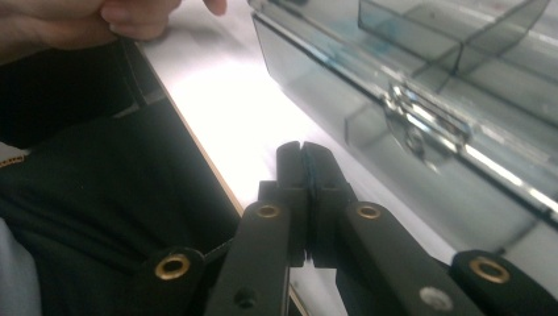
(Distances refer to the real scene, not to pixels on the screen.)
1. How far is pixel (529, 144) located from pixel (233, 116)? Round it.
13 centimetres.
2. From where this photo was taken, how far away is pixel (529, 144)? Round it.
11 centimetres.
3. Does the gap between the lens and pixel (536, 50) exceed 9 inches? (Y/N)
N.
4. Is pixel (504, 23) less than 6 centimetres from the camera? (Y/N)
N.
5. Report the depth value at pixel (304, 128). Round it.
14 centimetres.
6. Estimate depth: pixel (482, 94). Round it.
13 centimetres.
